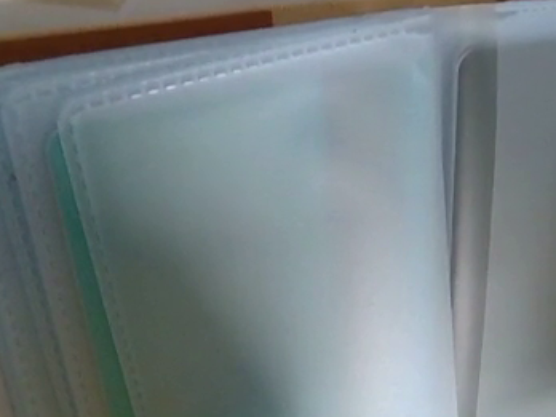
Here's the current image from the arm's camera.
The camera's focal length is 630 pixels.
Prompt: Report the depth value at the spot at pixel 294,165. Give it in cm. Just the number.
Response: 8.3

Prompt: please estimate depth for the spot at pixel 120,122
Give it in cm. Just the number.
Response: 7.1

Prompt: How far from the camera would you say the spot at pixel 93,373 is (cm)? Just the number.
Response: 7.8

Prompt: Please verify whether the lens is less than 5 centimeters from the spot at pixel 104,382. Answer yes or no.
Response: No.

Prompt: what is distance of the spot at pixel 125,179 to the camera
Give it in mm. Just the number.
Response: 73

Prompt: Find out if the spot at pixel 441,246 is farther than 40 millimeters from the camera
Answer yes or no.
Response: Yes.

